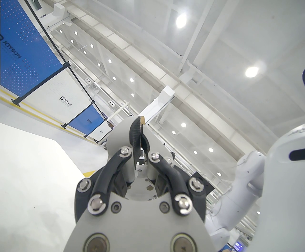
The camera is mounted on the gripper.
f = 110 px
1. Which of these is closer to the viewer: the surface at (43,39) or the surface at (99,166)?
surface at (43,39)
2. Give me the direct distance from the surface at (75,150) to the surface at (43,39). Answer in feet. Just the number.
6.9
3. Could you check which is nearer to the camera, the surface at (20,94) or the surface at (75,150)?
surface at (20,94)
4. Where along the depth axis is the surface at (43,95), counting from the camera? Answer in feet. Just the number.
6.9
5. I'd like the distance from the camera to the surface at (39,27). Answer in feet. Just the number.
4.5
6. Kindly provide the distance between the surface at (20,94) and the surface at (99,166). Answer in feet. Just the number.
7.5
